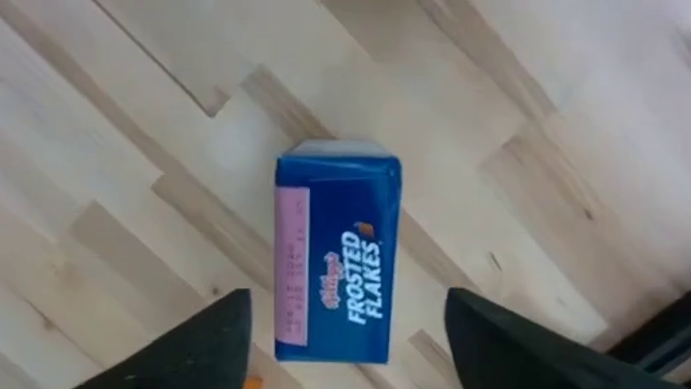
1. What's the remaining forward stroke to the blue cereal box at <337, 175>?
Around 34 millimeters
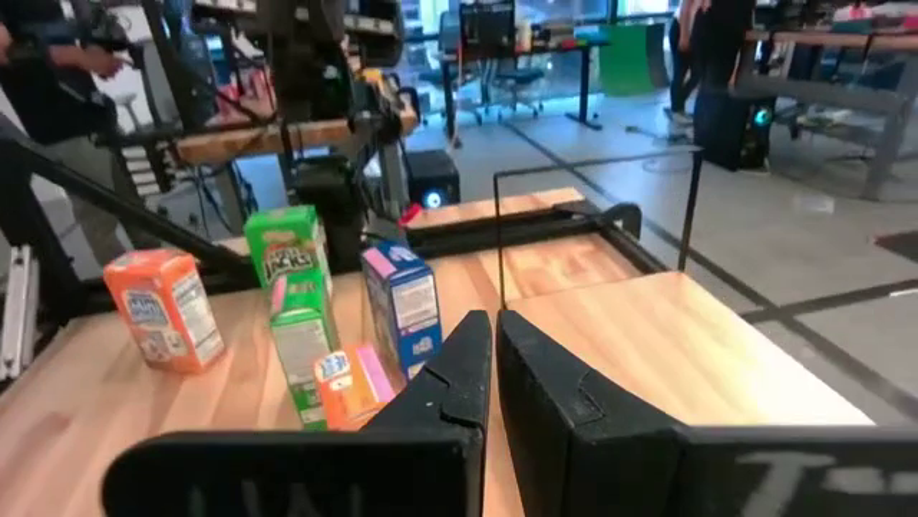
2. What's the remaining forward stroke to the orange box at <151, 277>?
Around 305 millimeters
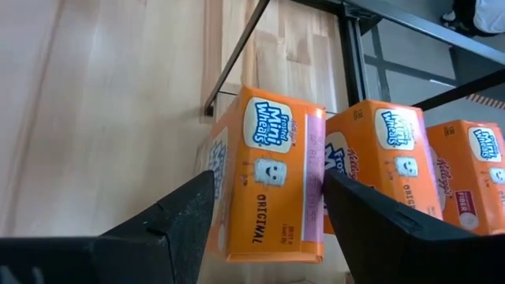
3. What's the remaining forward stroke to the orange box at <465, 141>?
Around 56 millimeters
